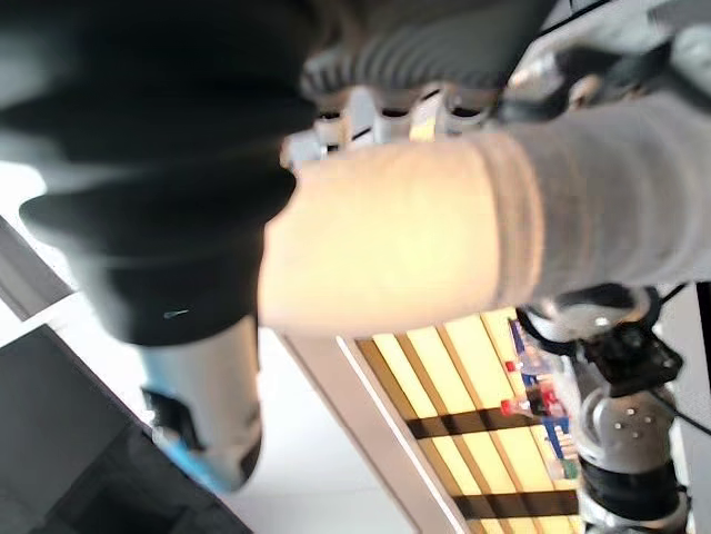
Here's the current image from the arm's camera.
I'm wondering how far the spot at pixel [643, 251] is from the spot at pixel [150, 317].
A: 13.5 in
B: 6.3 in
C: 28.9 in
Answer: B
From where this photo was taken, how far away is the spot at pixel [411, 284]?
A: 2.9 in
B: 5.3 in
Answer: B
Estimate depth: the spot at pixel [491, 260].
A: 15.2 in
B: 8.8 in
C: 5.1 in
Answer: C
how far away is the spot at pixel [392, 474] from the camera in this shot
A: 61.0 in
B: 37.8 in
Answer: B
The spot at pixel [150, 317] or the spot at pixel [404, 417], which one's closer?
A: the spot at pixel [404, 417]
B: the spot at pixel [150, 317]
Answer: B
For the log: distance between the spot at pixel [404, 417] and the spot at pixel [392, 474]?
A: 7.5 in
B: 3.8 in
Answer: A
